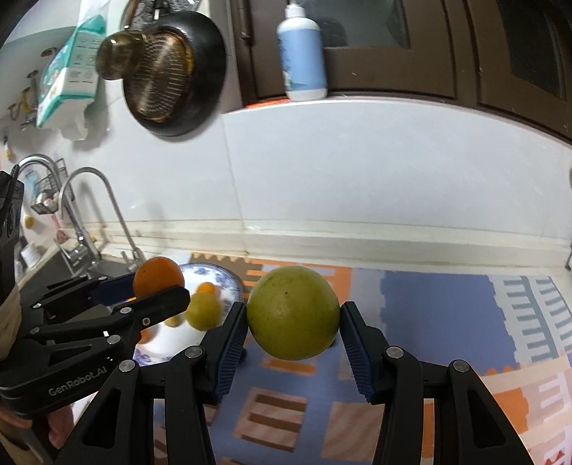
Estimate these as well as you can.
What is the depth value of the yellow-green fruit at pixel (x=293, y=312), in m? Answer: 0.096
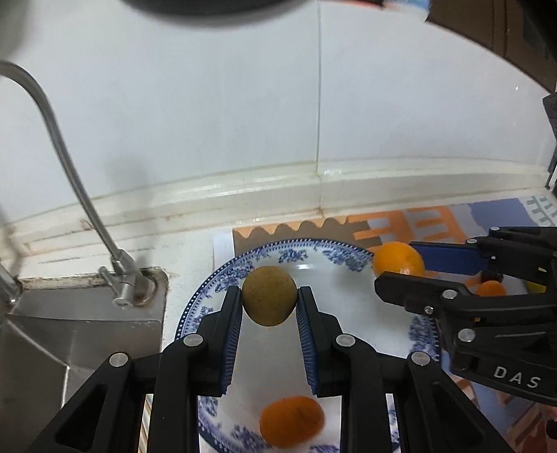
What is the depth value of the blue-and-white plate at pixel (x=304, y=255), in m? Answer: 0.246
